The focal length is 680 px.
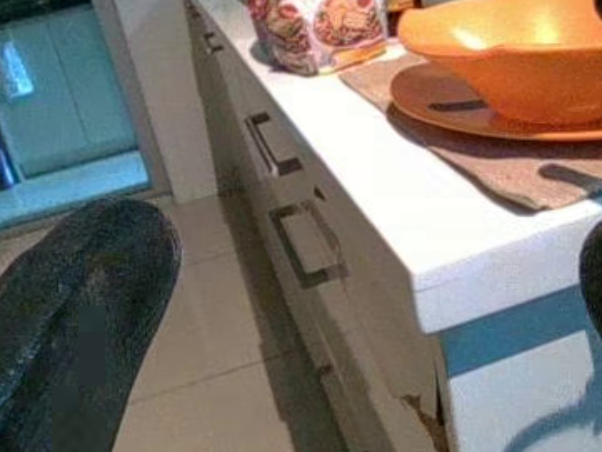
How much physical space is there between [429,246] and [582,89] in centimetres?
11.1

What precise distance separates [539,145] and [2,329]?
0.33 m

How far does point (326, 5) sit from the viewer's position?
0.57 meters

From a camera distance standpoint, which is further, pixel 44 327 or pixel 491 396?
pixel 491 396

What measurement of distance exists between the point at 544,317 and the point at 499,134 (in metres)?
0.10

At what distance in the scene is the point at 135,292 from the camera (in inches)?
3.60

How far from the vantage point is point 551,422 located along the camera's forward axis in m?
0.36

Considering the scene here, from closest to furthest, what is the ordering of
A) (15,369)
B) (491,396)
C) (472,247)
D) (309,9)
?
(15,369) → (472,247) → (491,396) → (309,9)

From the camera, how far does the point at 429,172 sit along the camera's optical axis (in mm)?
363

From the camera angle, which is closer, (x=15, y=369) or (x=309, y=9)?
(x=15, y=369)

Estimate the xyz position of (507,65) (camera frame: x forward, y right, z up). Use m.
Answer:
(0.312, 0.098, 0.076)

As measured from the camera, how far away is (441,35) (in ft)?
1.34

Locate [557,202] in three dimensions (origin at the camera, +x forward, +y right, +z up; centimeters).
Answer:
(30.0, 11.5, 1.0)

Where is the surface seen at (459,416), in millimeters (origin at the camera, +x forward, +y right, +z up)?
(347, 80, -96)

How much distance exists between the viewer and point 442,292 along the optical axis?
0.949ft

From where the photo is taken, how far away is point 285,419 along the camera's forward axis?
124.0cm

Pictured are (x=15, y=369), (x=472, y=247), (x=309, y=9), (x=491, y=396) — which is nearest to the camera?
(x=15, y=369)

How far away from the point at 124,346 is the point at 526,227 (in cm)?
23.9

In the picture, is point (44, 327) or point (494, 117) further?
point (494, 117)

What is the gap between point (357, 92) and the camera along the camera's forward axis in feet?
1.71

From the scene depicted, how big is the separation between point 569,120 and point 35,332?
1.087ft

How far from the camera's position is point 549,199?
0.30 m

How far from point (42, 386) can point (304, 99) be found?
0.48 m
